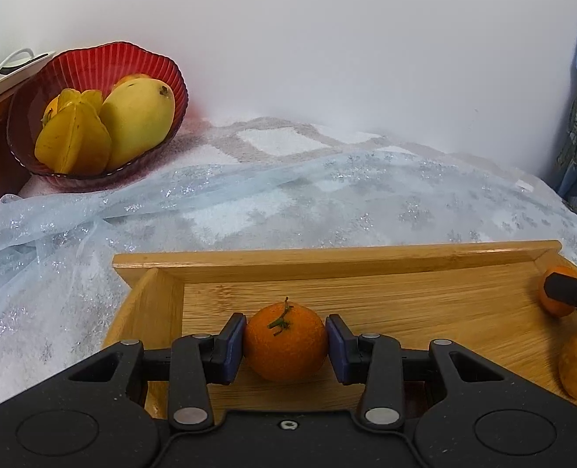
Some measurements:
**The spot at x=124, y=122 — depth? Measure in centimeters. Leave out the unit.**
26.5

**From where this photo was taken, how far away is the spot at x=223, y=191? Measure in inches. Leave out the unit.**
10.8

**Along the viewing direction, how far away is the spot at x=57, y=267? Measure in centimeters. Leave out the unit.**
19.3

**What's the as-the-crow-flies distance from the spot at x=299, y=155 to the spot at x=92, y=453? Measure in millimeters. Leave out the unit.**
352

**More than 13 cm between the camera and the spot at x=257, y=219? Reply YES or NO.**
YES

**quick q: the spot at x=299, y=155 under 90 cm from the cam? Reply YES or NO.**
YES

